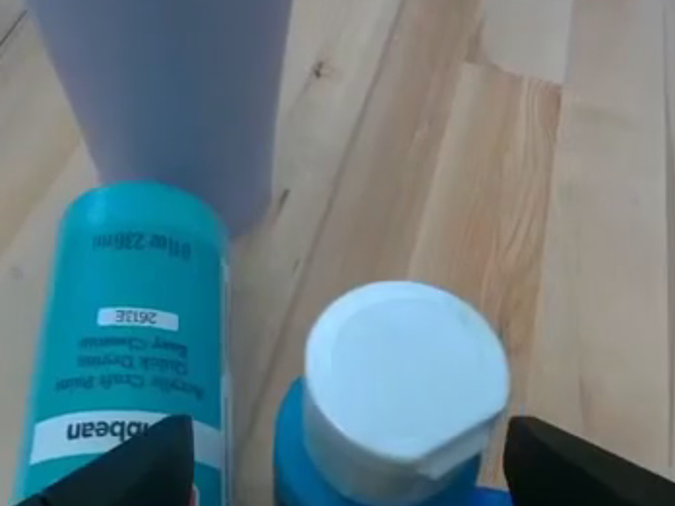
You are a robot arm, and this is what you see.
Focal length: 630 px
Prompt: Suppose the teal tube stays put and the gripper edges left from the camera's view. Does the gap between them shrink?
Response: yes

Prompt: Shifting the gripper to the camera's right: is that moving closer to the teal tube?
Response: no

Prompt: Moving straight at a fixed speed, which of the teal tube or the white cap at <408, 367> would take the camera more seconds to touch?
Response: the teal tube

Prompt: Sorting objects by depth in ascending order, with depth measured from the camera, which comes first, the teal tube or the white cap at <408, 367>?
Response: the white cap

